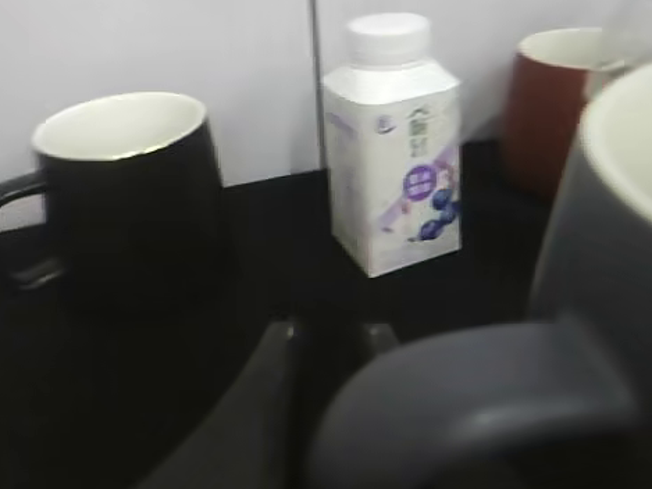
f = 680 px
how far apart pixel [139, 297] and pixel [205, 339]
[cm]
Answer:
3.7 cm.
what is distance between pixel [96, 147] and pixel [428, 200]
[cm]
Answer:
16.7 cm.
What is the distance between the camera and pixel [205, 339]? [cm]
Answer:
30.8 cm.
In terms of distance from the camera, does pixel [84, 163] exceed pixel [96, 147]? (yes/no)
Answer:
No.
